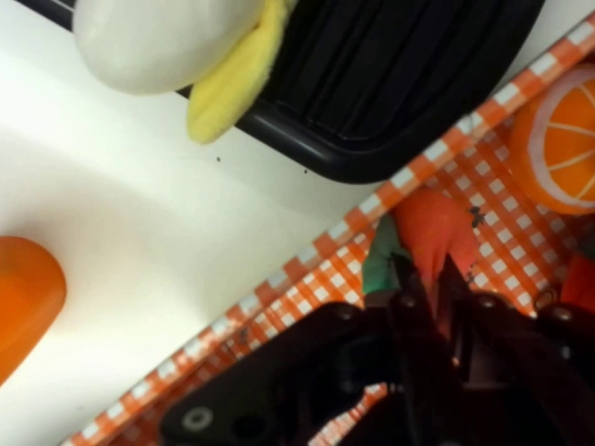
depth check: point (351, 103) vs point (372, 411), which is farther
Point (351, 103)
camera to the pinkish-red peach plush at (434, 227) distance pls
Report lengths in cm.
About 15.8 centimeters
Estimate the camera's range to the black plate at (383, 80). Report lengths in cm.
About 20.2 centimeters
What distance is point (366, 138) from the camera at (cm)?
About 20.6 centimeters
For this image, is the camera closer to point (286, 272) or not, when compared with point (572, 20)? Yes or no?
Yes
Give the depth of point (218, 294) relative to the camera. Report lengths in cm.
About 23.5 centimeters
